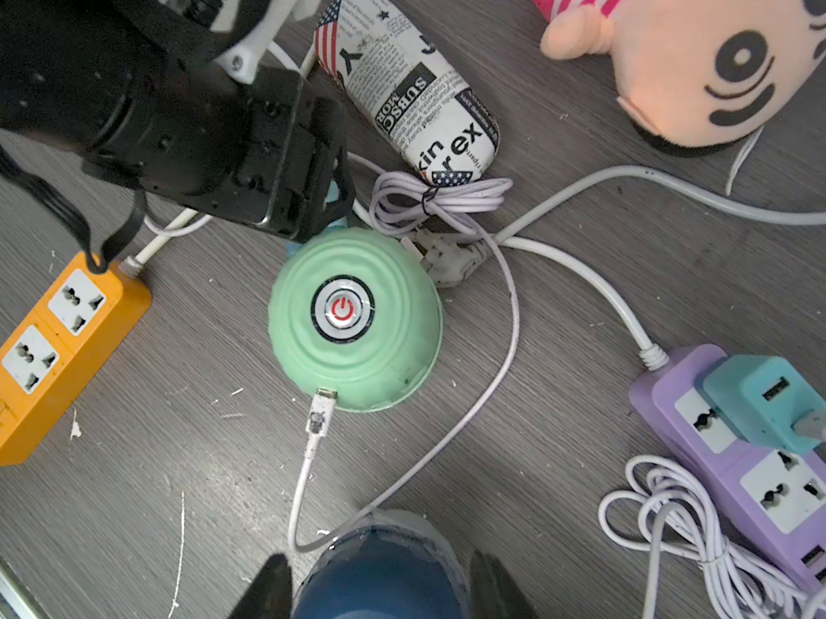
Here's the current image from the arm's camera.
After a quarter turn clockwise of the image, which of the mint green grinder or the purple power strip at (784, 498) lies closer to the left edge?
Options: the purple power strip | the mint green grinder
the purple power strip
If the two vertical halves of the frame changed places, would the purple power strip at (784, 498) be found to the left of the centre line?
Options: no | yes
yes
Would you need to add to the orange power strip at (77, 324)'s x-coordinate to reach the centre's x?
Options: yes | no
yes
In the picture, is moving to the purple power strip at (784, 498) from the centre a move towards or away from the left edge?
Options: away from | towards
away from
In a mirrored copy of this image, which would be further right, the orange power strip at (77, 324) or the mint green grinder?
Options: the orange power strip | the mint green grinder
the orange power strip
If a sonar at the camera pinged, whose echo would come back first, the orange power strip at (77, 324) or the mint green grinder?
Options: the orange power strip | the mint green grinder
the mint green grinder
